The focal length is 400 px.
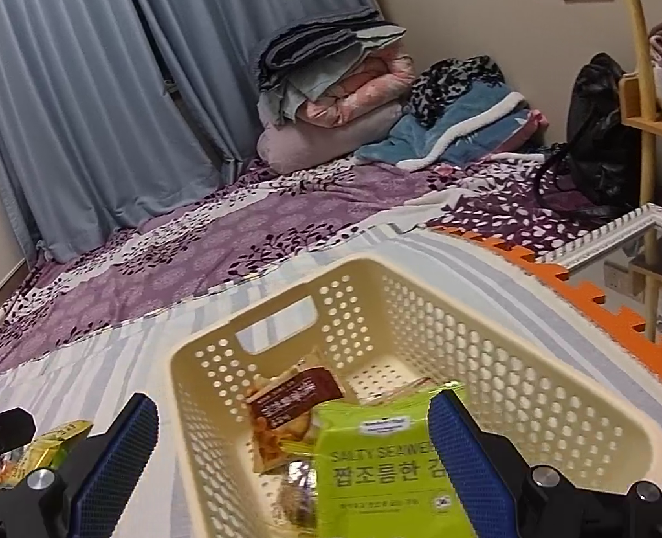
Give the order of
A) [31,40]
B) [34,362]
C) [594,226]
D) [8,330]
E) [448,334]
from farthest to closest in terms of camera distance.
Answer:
[31,40], [8,330], [34,362], [594,226], [448,334]

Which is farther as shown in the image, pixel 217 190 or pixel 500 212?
pixel 217 190

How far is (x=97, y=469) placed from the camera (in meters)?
0.069

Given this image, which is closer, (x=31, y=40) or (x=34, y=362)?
(x=34, y=362)

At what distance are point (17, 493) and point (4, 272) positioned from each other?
5.559ft

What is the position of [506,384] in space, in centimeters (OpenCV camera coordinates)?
(10.3, 6.5, 20.9)

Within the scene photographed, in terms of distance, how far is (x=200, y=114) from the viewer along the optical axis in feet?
4.713

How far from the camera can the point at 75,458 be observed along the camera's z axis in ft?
0.230

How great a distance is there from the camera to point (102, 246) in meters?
1.442

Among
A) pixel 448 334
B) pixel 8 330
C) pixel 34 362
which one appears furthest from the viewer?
pixel 8 330

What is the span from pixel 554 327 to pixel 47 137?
174.8 cm

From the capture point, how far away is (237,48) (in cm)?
150.7

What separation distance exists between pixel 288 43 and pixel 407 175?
1.949 feet

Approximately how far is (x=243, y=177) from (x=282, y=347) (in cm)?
132.9

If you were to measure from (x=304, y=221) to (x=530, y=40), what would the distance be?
0.855 m

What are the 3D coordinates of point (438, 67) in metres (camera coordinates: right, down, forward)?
(0.367, -0.668, 1.170)

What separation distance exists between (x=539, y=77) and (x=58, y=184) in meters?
1.798

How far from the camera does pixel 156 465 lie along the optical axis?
0.314 meters

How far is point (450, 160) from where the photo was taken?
1.076 m

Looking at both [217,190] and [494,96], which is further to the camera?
[217,190]

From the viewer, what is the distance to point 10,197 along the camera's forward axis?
4.165ft

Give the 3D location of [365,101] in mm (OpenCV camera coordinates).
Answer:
(128, -582, 1300)

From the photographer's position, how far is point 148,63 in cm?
127.2
